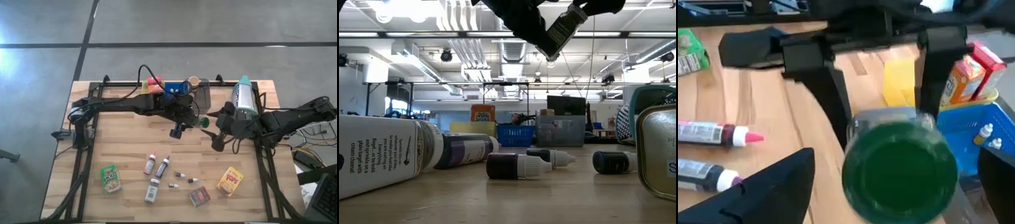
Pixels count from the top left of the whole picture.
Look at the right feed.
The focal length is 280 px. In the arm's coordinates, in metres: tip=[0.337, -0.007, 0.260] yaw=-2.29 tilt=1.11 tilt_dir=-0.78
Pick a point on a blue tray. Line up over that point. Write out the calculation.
Blue tray: at (959, 140)
Where the gripper would land: (905, 162)
Error right in the picture ≈ 0.171 m
Error up in the picture ≈ 0.240 m
Picture right, in the arm's axes = (cos(yaw), sin(yaw)) = (cos(-2.29), sin(-2.29)) = (-0.659, -0.752)
Picture up, in the arm's axes = (-sin(yaw), cos(yaw)) = (0.752, -0.659)
Move = error right · picture right + error up · picture up = 0.171 · (-0.659, -0.752) + 0.240 · (0.752, -0.659) = (0.068, -0.287) m
Target = tip + move = (0.337, -0.007) + (0.068, -0.287) = (0.405, -0.294) m
Length of the move = √(0.068² + (-0.287)²) = 0.295 m
Lined up to begin with (within 0.02 m)? 0.295 ≥ 0.02, so no
